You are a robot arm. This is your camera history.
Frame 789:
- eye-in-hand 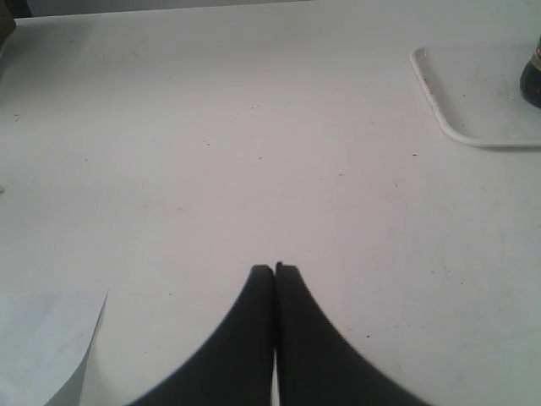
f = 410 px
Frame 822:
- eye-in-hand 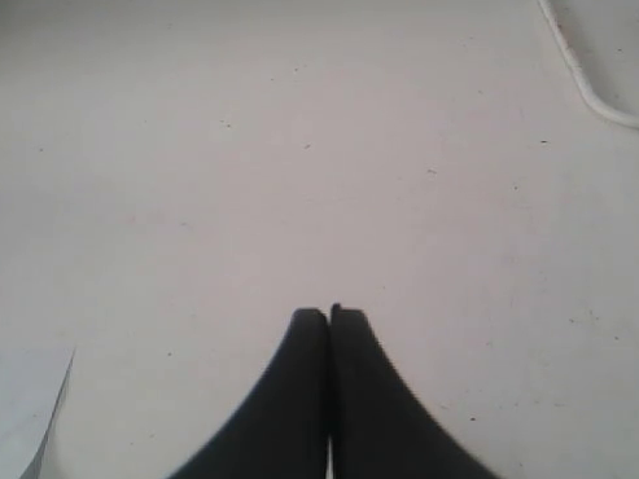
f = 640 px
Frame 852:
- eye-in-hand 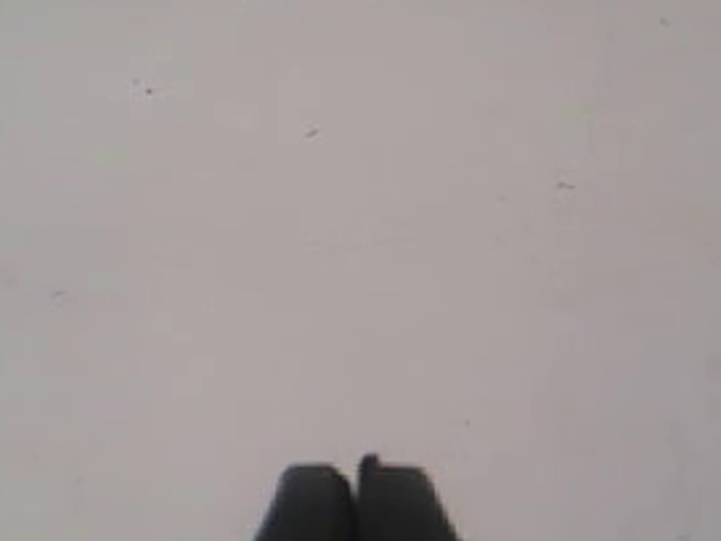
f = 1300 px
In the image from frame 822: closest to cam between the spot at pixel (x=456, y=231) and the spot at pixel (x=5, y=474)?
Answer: The spot at pixel (x=5, y=474) is closer to the camera.
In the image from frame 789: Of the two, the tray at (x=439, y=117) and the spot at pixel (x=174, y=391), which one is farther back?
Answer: That would be the tray at (x=439, y=117).
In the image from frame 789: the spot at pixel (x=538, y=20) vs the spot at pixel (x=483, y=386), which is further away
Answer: The spot at pixel (x=538, y=20) is the farther one.
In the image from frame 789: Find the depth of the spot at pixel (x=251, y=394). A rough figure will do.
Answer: It's about 6cm away.
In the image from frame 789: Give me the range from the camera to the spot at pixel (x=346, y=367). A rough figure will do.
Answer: Approximately 7cm.
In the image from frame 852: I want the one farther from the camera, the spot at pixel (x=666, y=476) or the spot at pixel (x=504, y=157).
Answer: The spot at pixel (x=504, y=157) is more distant.
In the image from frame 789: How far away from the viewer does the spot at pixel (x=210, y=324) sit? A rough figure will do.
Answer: The spot at pixel (x=210, y=324) sits about 26cm away.
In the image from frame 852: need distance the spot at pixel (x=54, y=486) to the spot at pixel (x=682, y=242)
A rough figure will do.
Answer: Roughly 17cm in a straight line.
